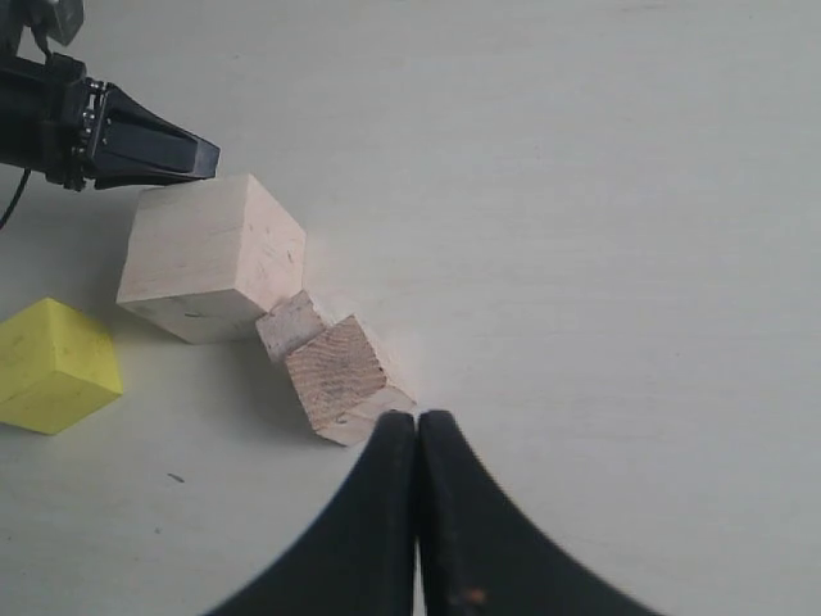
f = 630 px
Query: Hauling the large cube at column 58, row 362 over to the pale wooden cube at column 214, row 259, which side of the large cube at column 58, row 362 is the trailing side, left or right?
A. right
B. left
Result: B
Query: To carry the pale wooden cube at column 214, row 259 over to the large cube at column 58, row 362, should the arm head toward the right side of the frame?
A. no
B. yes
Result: A
